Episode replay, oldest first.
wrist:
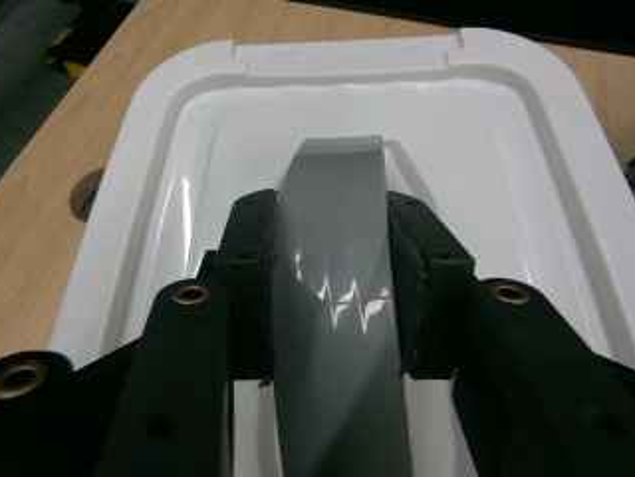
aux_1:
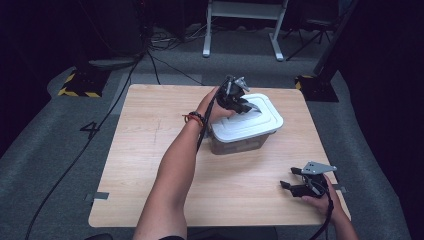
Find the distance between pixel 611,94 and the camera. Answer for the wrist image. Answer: 35.4 cm
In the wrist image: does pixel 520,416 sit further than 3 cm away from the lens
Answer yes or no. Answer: Yes
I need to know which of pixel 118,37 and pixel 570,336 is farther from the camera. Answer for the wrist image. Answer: Pixel 118,37
